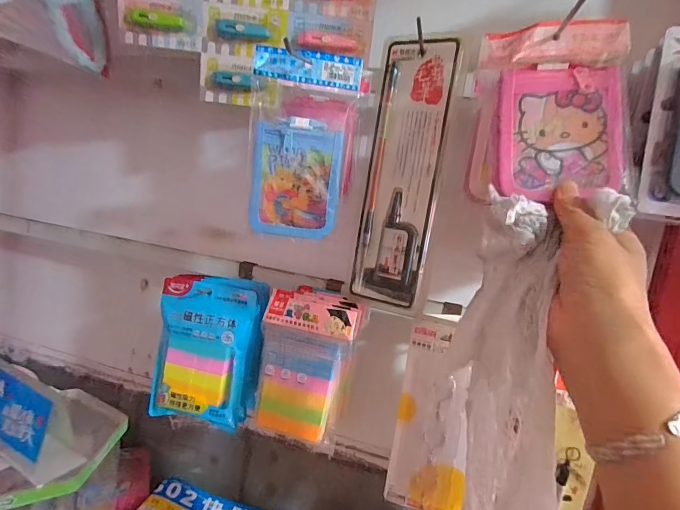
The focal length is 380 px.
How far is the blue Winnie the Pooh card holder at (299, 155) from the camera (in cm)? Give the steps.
Edges: (307, 49), (289, 237)
True span ≈ 18.6 cm
Apparent span = √((307 − 289)² + (237 − 49)²) = 189 px
Depth = focal length × true span / apparent span = 380 × 18.6 / 189 = 37.4 cm
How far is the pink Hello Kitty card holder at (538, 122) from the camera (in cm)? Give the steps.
Edges: (545, 21), (545, 202)
True span ≈ 14.4 cm
Apparent span = 202 − 21 = 181 px
Depth = focal length × true span / apparent span = 380 × 14.4 / 181 = 30.2 cm
